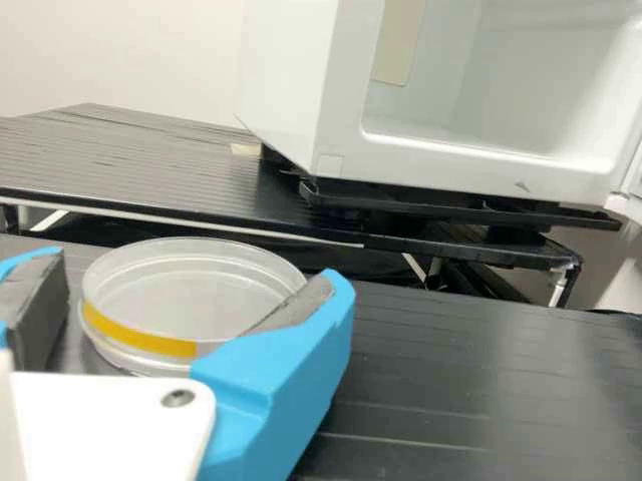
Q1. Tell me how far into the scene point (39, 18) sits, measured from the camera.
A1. 34.5 in.

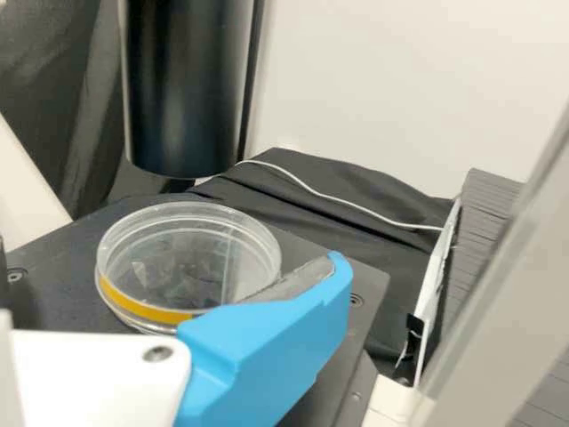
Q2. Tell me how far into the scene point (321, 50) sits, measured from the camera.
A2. 32.3 in.

